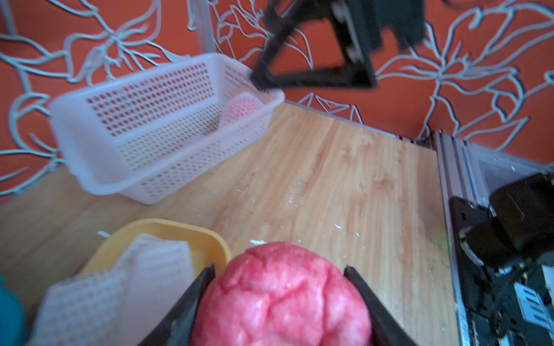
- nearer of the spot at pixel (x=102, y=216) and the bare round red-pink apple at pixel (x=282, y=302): the bare round red-pink apple at pixel (x=282, y=302)
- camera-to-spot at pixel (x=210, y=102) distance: 50.4 centimetres
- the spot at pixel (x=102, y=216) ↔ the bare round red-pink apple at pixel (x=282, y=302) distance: 39.6 centimetres
